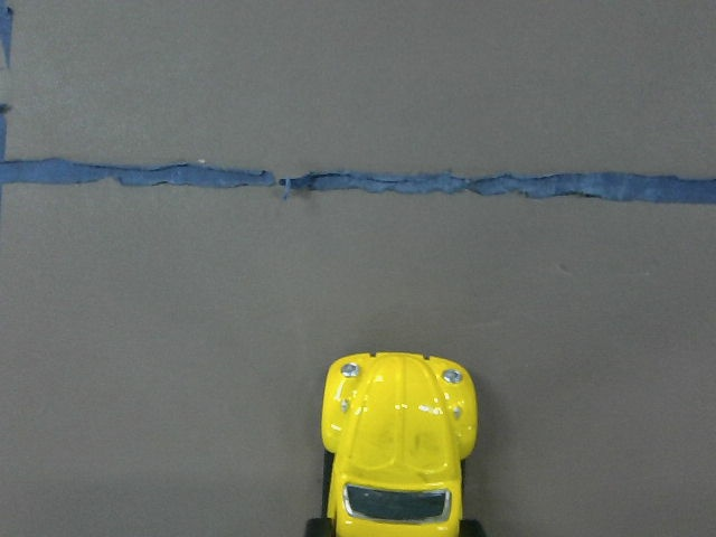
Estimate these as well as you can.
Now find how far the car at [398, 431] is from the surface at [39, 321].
Close to 14 centimetres.
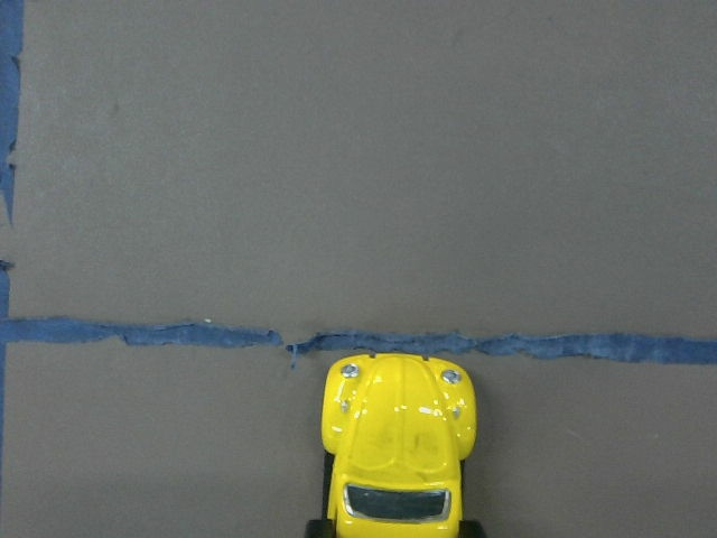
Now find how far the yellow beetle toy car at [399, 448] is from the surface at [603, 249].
Close to 10 centimetres.
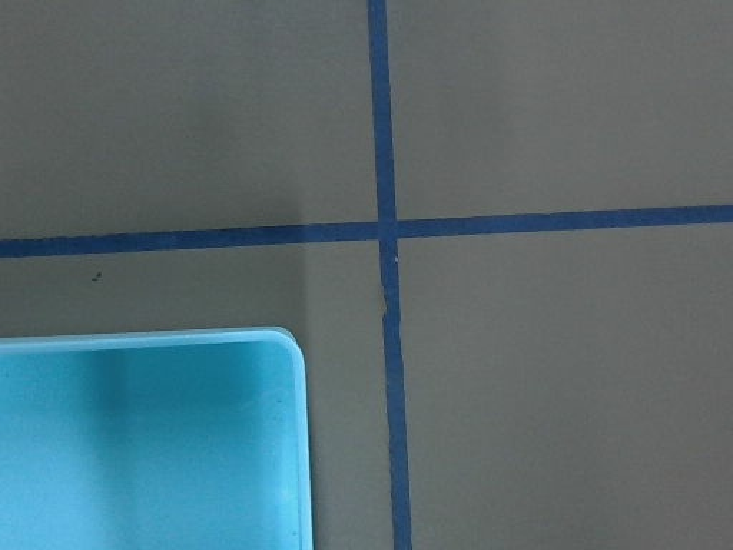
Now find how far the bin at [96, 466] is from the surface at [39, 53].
Close to 23 centimetres.
